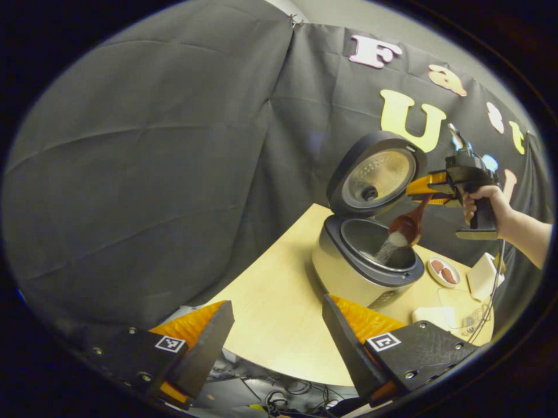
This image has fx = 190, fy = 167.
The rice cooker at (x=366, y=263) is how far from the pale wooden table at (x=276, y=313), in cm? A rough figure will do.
23 cm
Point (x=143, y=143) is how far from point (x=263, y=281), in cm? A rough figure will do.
57 cm
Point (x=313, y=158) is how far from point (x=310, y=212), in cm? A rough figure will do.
31 cm
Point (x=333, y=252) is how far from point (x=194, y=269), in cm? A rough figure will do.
70 cm
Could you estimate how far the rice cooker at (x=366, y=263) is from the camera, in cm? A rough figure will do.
33 cm
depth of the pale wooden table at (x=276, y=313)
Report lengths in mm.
352 mm
